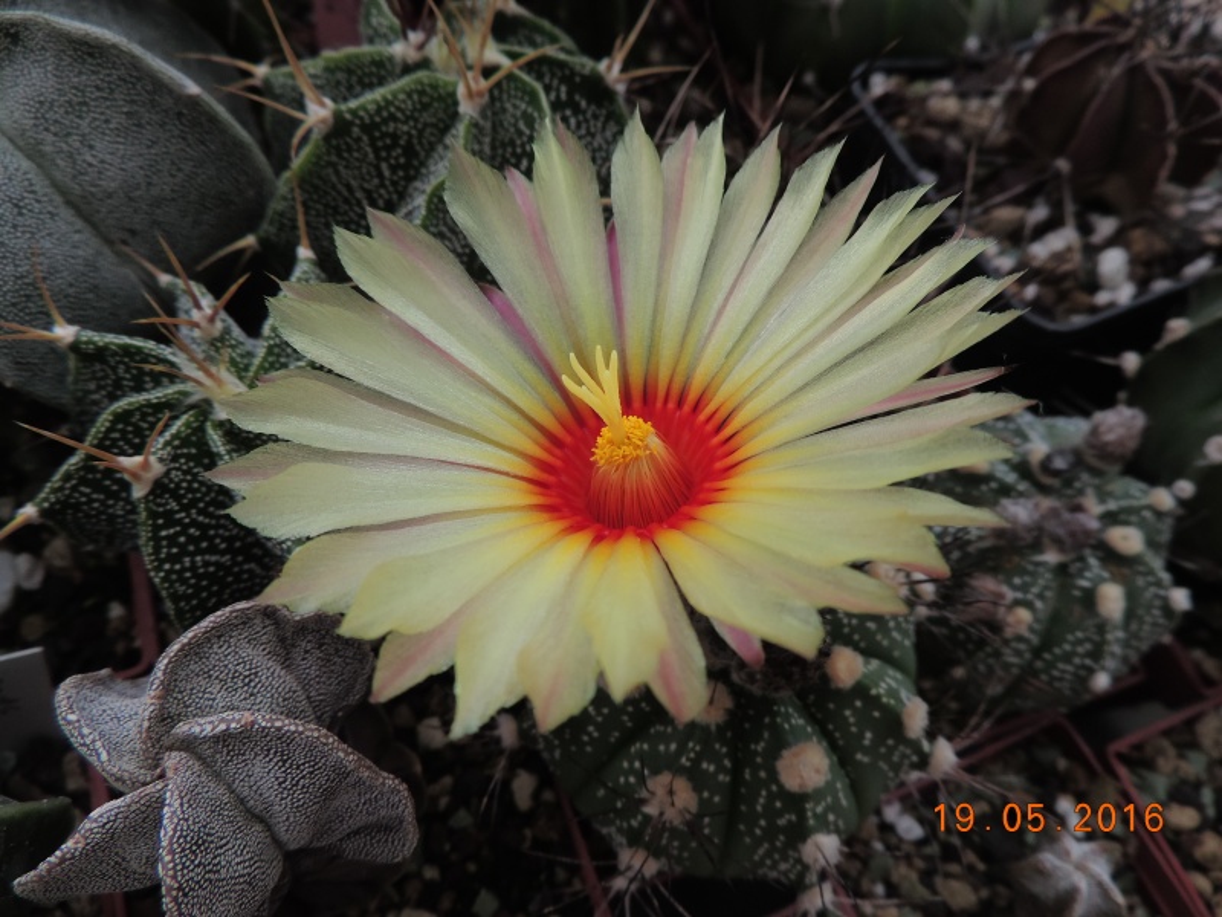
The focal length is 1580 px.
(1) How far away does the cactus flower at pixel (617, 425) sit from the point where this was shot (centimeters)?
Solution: 15.0 cm
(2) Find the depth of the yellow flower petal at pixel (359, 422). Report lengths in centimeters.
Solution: 14.5 cm
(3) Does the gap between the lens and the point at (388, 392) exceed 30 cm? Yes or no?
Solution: no
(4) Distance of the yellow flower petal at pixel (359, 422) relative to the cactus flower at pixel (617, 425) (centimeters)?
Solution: 2.4 cm
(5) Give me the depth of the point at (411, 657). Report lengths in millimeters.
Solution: 130 mm
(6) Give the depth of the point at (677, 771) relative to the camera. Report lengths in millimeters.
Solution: 159 mm
